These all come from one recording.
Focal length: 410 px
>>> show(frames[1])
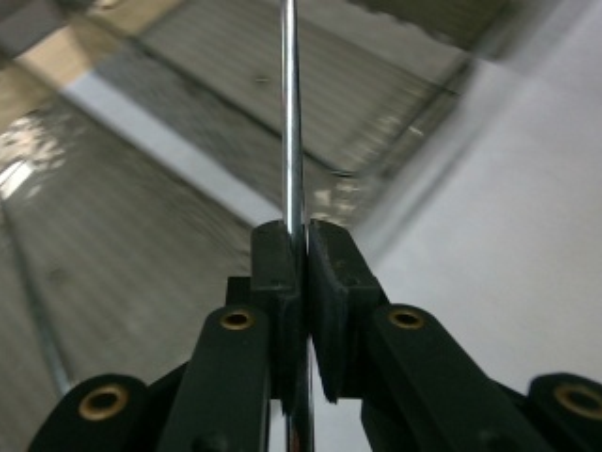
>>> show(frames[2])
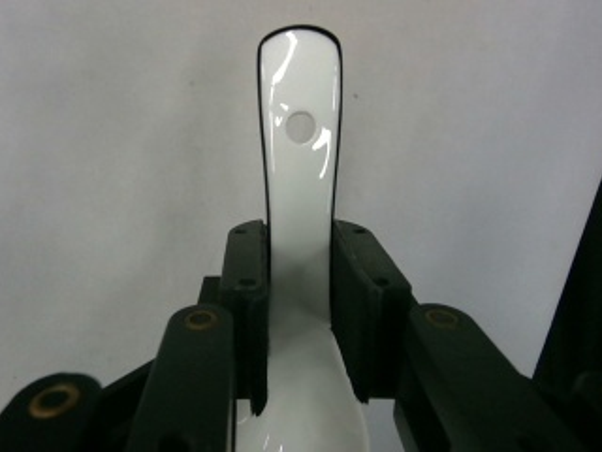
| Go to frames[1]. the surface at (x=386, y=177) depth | 9.3 in |
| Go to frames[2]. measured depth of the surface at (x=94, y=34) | 5.1 in |
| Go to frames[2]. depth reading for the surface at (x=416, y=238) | 5.5 in |
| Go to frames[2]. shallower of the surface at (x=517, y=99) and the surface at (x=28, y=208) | The surface at (x=28, y=208) |
